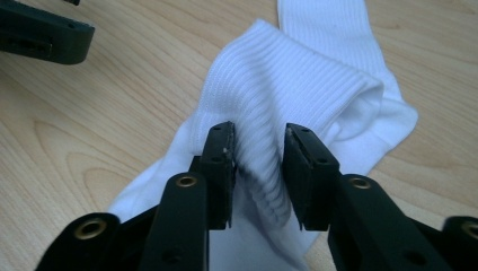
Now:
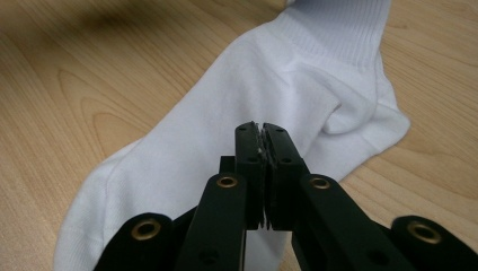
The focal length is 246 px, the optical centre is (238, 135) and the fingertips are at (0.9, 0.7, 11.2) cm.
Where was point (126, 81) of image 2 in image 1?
[114, 126]
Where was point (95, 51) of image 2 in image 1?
[74, 94]
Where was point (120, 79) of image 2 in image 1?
[106, 124]
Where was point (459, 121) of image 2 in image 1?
[467, 126]
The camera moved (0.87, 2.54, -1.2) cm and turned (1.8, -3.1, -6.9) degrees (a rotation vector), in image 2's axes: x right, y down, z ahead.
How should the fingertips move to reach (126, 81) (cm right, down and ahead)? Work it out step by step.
Match in image 1: (114, 126)
Lens distortion: small
Without the rotation = (114, 126) rotated by (-1.8, 3.1, 6.9) degrees = (132, 120)
Shift in y = 120 - 81 = 39 px
Pixels from centre = 120 - 135 = -15 px
Depth = (focal length · move down - pixels from centre · move ahead) / shift = (246 · 2.54 - (-15) · (-1.2)) / 39 = (624.84 - 18) / 39 = 606.84 / 39 = 15.6 cm
Right of the camera = (x - centre x) · depth / focal length = (126 - 238) · 15.6 / 246 = -7.1 cm
Down from the camera = (y - centre y) · depth / focal length = (81 - 135) · 15.6 / 246 = -3.4 cm
Offset = (right, down, depth) - fingertips = (-7.1, -3.4, 15.6) - (0.9, 0.7, 11.2) = (-8.0, -4.1, 4.4) cm
Between the fingers? no
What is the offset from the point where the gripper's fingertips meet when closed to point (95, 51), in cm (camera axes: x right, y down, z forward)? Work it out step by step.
Match in image 1: (74, 94)
Lens distortion: small
Without the rotation = (74, 94) rotated by (-1.8, 3.1, 6.9) degrees = (99, 85)
Shift in y = 85 - 51 = 34 px
Pixels from centre = 85 - 135 = -50 px
Depth = (focal length · move down - pixels from centre · move ahead) / shift = (246 · 2.54 - (-50) · (-1.2)) / 34 = (624.84 - 60) / 34 = 564.84 / 34 = 16.6 cm
Right of the camera ≈ -9.8 cm
Down from the camera ≈ -5.7 cm
Offset = (right, down, depth) - fingertips = (-9.8, -5.7, 16.6) - (0.9, 0.7, 11.2) = (-10.7, -6.4, 5.4) cm
Between the fingers? no
